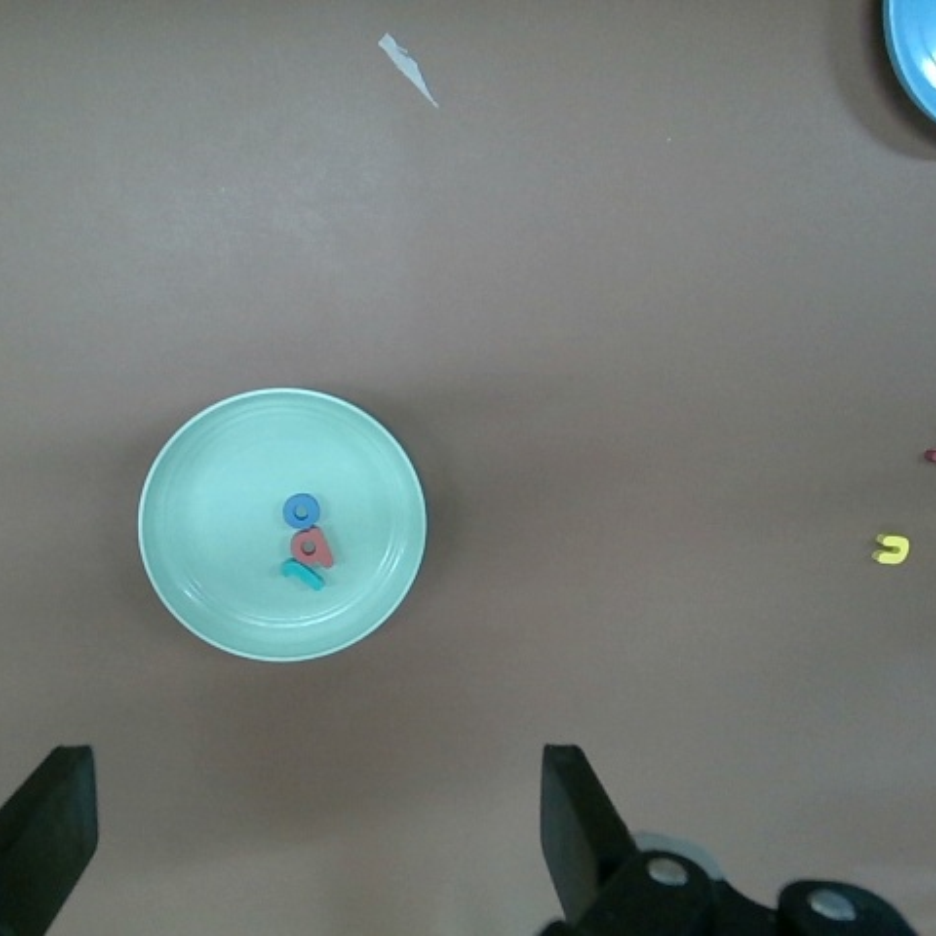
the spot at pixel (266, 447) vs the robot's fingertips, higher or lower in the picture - higher
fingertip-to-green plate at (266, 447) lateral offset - left: 0.062 m
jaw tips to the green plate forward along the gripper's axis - 0.372 m
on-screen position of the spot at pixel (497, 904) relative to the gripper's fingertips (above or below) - below
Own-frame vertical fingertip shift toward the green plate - up
